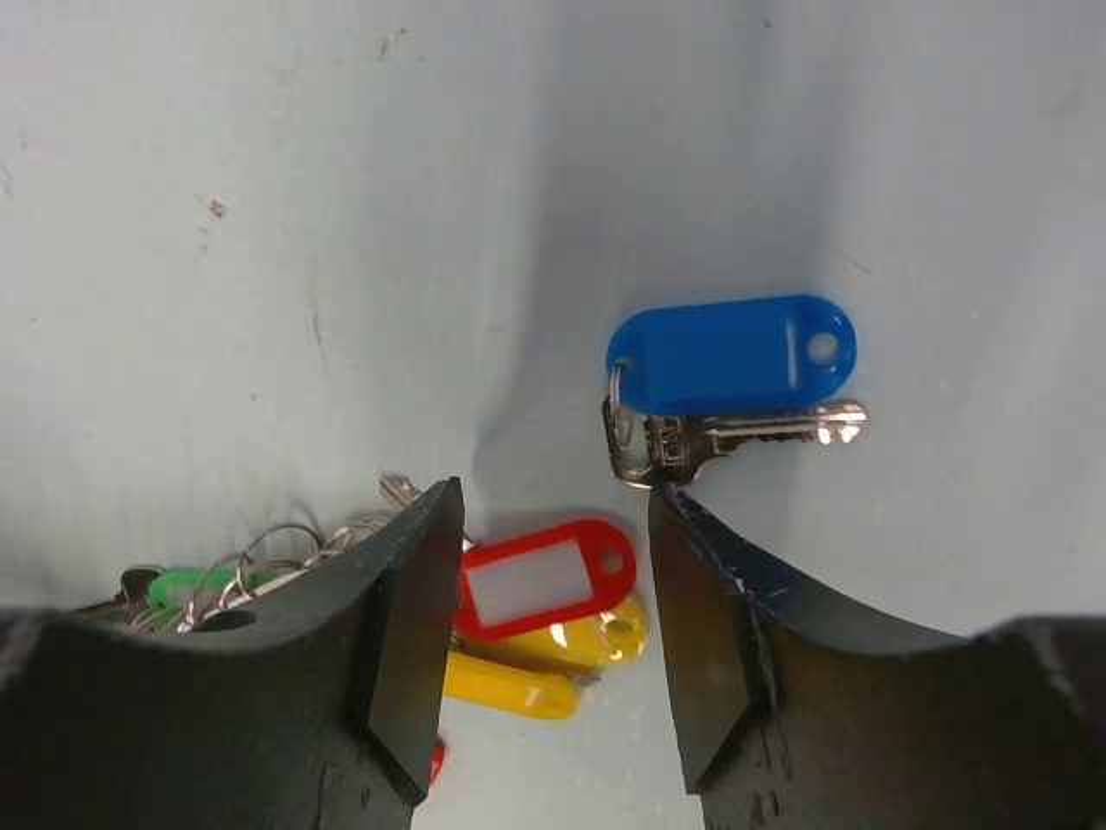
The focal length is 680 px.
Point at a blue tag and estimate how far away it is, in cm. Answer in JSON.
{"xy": [773, 353], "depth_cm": 13.0}
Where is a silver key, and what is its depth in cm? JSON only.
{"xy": [681, 445], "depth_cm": 14.3}
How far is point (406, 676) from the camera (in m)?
0.096
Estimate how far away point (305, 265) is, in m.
0.159
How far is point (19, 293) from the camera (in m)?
0.186
